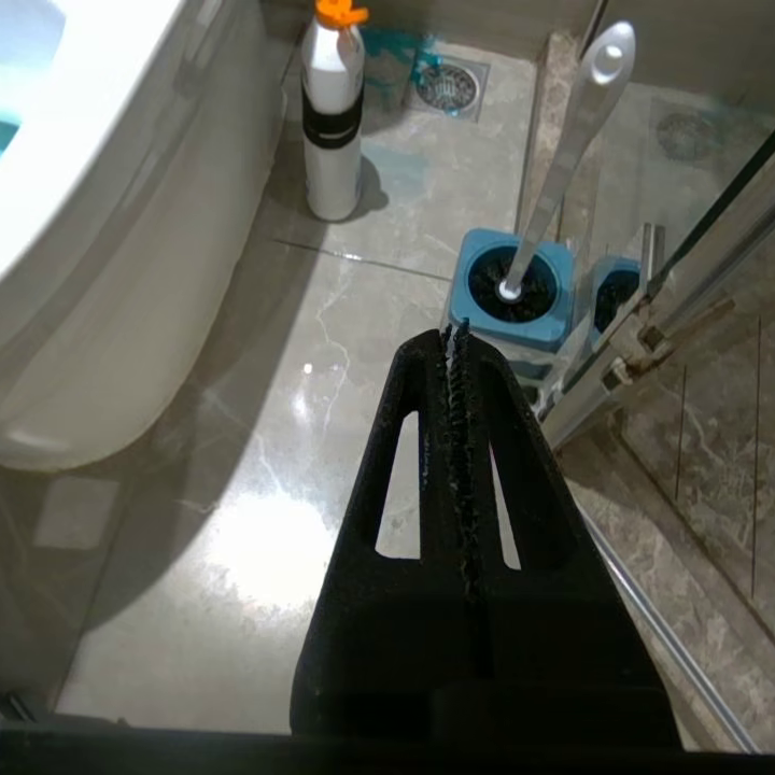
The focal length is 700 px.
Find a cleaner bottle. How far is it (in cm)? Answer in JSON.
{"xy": [334, 46], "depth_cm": 60.0}
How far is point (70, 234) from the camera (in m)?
0.36
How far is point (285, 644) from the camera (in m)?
0.65
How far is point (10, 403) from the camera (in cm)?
41.8
